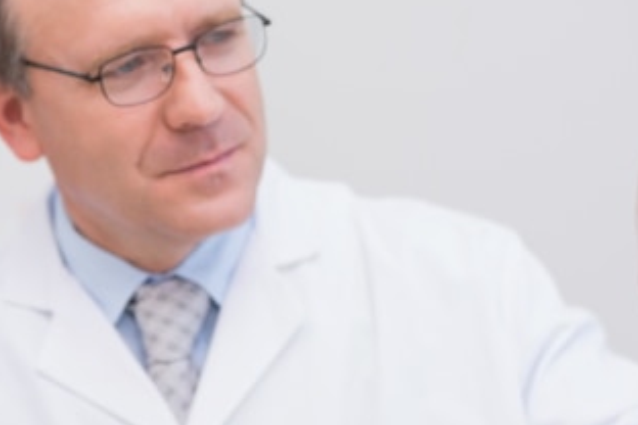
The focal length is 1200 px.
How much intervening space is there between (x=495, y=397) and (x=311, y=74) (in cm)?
68

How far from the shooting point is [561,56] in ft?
5.02

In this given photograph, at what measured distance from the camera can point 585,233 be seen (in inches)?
60.9

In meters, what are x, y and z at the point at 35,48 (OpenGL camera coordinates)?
(-0.26, 0.15, -1.10)

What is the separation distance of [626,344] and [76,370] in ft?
2.57

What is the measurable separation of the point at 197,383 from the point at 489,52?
0.69 meters

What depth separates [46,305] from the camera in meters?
1.12

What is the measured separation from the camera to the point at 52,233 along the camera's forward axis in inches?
46.7

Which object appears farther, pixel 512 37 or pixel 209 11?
pixel 512 37

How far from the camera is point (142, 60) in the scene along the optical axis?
1.06 meters

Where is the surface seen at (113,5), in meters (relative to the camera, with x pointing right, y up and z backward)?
(-0.18, 0.18, -1.05)

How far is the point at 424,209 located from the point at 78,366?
0.37 meters

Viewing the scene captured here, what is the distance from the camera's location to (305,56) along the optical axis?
1.61 meters

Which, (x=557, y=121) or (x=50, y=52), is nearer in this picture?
(x=50, y=52)

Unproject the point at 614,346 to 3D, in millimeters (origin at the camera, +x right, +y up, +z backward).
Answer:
(384, -174, -1557)

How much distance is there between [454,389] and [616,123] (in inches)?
23.0

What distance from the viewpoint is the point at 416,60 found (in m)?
1.58

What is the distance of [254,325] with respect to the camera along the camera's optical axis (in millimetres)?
1081

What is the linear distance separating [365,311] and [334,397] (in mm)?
93

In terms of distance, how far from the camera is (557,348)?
106cm
